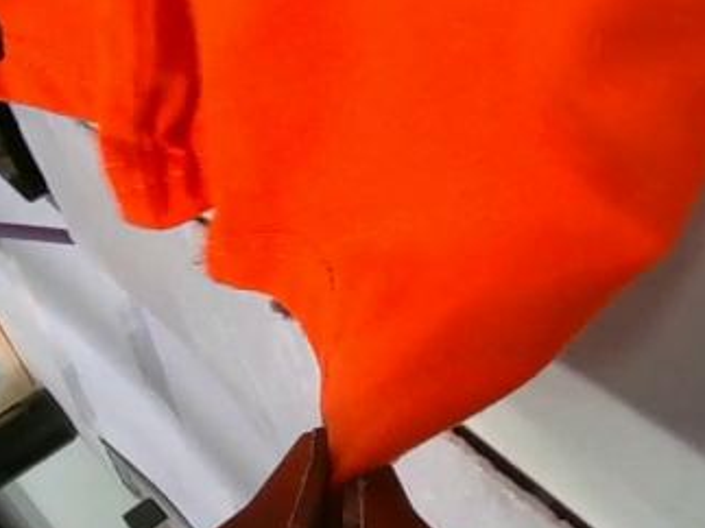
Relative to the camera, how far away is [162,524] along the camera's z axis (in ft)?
2.482

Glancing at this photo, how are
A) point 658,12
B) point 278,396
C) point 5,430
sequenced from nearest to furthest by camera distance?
point 658,12, point 278,396, point 5,430

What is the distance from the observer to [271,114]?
15.8 centimetres

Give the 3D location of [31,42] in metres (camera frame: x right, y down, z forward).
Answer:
(-0.080, -0.055, 0.221)

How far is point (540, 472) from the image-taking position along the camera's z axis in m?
0.178

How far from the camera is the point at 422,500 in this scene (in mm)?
231

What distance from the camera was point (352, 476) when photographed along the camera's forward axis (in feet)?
0.392

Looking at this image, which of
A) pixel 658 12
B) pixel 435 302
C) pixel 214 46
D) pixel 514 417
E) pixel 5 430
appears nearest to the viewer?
pixel 658 12

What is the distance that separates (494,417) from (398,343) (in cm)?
5.7

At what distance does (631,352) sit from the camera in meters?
0.134

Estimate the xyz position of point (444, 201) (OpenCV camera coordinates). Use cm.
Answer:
(1.5, -1.0, 13.9)

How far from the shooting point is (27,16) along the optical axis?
0.712 ft

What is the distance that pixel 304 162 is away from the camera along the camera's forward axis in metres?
0.163

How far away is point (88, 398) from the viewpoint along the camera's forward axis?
745 millimetres

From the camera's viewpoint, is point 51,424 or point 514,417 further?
point 51,424

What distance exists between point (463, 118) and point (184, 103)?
76 mm

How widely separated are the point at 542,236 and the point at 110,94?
0.109 meters

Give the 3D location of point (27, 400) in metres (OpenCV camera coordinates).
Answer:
(-0.351, 0.148, 0.920)

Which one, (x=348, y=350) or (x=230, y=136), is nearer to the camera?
(x=348, y=350)

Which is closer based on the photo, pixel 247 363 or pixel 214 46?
pixel 214 46

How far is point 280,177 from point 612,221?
0.074 m

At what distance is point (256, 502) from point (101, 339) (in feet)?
1.518

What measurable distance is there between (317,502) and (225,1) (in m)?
0.085
